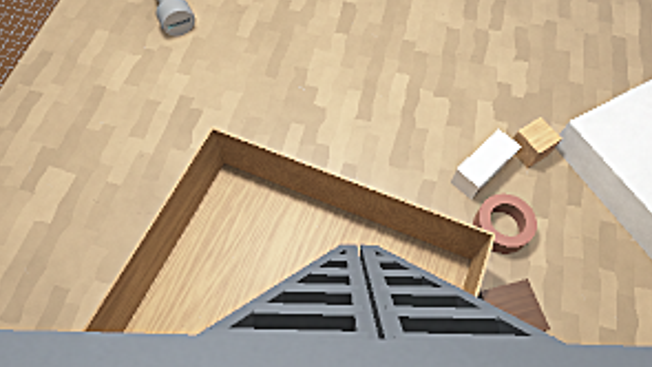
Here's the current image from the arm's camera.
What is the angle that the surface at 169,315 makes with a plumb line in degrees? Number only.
90
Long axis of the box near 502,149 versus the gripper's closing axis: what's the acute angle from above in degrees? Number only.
45
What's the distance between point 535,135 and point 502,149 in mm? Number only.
36
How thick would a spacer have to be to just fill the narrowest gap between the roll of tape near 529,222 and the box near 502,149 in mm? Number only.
11
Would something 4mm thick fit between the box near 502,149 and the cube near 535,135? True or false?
true
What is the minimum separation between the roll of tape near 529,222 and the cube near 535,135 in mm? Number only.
47
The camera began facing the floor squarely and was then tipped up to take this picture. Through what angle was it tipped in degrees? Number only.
28
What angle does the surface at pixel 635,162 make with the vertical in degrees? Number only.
90
